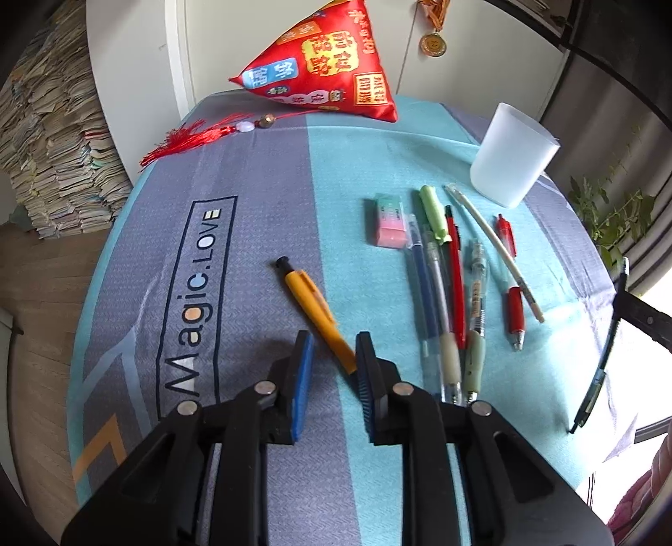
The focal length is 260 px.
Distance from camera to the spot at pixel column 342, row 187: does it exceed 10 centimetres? Yep.
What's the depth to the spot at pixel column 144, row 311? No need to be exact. Around 13 centimetres.
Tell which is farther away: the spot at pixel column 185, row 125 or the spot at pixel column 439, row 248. The spot at pixel column 185, row 125.
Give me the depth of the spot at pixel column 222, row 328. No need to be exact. Around 13 centimetres.
